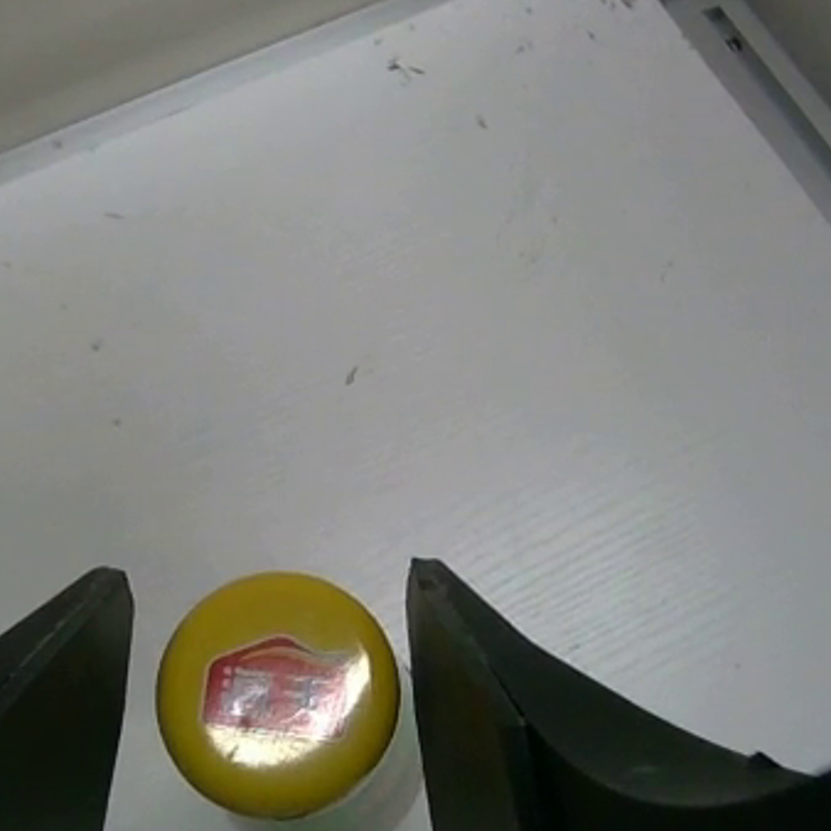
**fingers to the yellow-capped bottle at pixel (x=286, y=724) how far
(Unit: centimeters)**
about 2.8 centimeters

